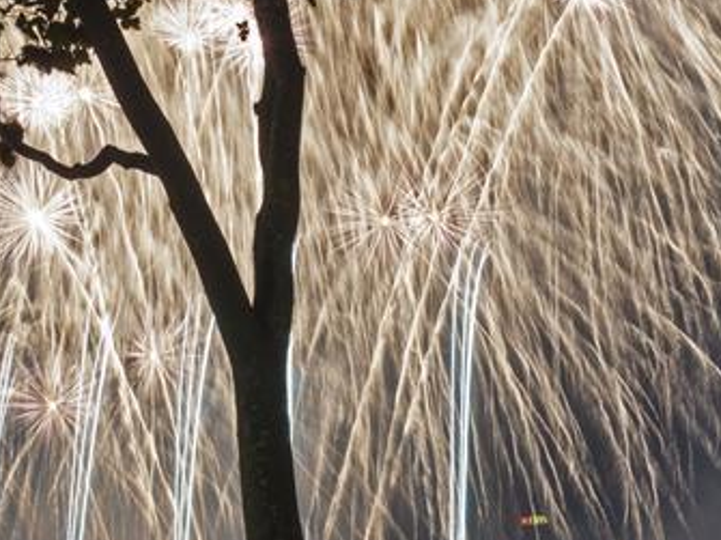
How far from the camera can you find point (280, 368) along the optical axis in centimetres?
716

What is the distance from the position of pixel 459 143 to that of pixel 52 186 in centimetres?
594

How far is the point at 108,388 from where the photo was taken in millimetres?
21122

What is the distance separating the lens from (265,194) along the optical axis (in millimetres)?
7684

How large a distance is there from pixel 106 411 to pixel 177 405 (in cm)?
159

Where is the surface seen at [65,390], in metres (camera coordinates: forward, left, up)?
(23.33, 5.07, -2.06)

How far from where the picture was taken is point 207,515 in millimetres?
22094

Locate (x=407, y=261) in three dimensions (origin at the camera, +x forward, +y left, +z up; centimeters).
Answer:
(1810, -60, 12)

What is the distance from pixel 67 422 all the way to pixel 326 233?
288 inches

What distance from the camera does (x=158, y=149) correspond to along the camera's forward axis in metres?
7.30

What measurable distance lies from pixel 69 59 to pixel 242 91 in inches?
301

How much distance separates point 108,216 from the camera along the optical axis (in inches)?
735

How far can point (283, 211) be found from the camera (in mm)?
7588

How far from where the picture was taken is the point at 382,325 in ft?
61.6

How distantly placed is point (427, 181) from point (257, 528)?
1113 centimetres

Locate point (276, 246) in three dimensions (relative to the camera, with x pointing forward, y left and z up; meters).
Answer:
(7.48, 0.46, 0.13)

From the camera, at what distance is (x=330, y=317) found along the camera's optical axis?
19.4 m
